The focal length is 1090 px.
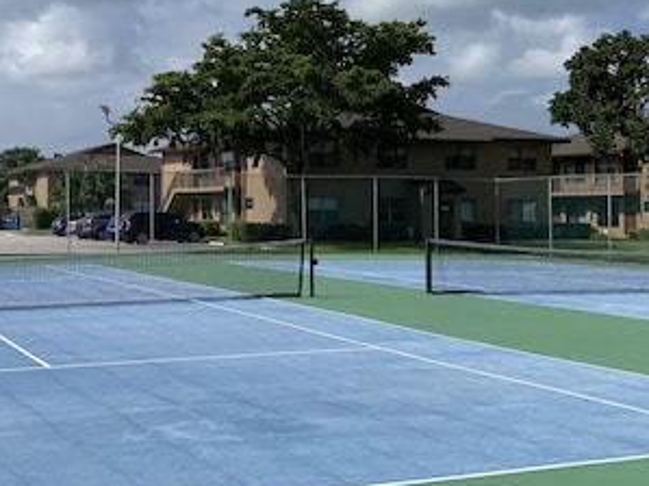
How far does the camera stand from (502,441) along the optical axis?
892 cm

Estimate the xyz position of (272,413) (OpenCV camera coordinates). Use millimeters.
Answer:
(-475, 1517, 9868)

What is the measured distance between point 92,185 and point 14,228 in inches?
282

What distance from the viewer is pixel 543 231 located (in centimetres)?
4998

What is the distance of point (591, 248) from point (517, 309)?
82.0 ft

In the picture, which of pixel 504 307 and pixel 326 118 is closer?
pixel 504 307

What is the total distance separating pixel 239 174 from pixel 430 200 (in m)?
9.30

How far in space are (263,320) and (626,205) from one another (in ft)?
137

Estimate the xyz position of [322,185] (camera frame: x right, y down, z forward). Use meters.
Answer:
(-0.12, -2.72, 51.51)

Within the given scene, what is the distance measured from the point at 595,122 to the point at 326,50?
62.4 ft

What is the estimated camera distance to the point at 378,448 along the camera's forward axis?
8.58m

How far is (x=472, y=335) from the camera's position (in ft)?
52.6

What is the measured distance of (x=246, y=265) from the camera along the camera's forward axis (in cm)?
3211

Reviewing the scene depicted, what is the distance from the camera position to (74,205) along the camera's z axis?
68870 mm

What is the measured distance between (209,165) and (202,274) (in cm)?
3514

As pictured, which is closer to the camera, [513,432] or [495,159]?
[513,432]

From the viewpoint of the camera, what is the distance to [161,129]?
43.6 m

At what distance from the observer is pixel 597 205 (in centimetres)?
6084

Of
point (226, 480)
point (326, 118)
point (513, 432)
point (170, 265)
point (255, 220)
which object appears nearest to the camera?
point (226, 480)

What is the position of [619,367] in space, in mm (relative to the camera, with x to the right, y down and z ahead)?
(3365, 1415, 13110)

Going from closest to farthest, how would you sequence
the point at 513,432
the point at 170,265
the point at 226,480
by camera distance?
the point at 226,480
the point at 513,432
the point at 170,265

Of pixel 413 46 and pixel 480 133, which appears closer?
pixel 413 46

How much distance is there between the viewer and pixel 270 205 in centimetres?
5129
